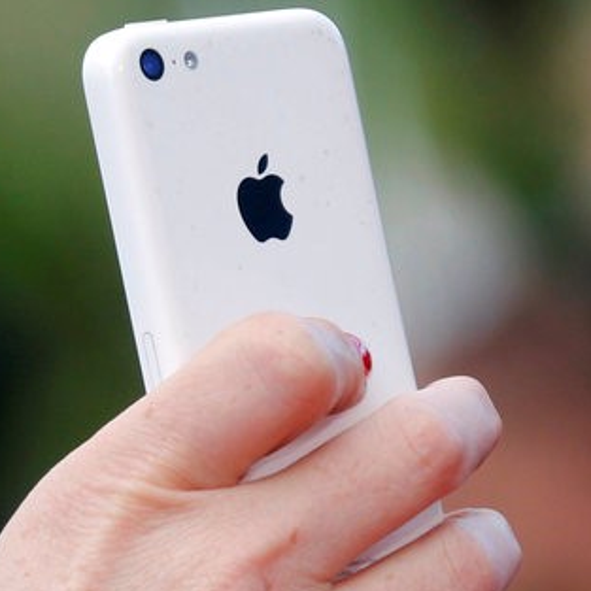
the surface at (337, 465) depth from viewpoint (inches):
13.4
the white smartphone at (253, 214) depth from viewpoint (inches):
15.2
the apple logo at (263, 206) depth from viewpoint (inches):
15.3
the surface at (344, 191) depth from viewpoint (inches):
15.5
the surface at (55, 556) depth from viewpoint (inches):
13.4
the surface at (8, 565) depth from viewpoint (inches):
13.5
